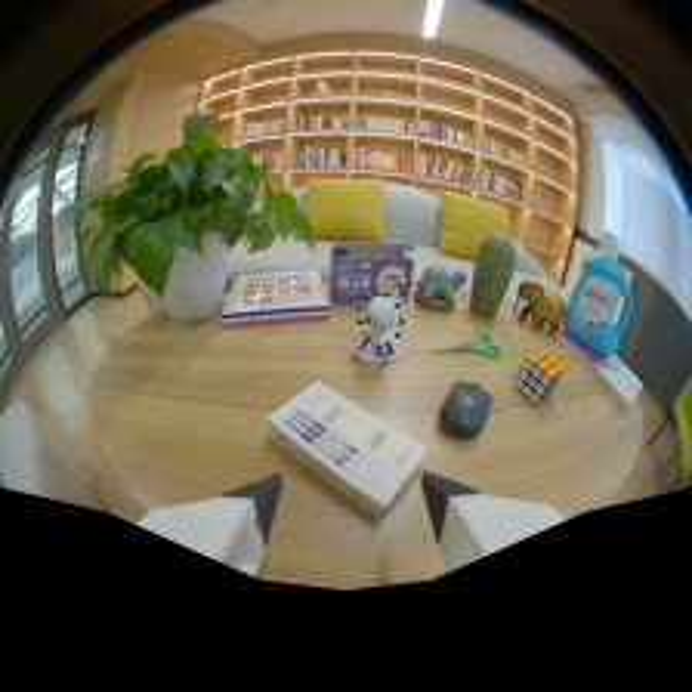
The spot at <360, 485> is 0.027 meters above the table.
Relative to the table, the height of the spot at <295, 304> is 0.029 meters.
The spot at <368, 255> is 0.096 meters above the table.
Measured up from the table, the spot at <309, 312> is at 0.018 meters.
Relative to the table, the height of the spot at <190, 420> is 0.000 meters.
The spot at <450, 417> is 0.023 meters above the table.
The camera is 0.232 meters above the table.
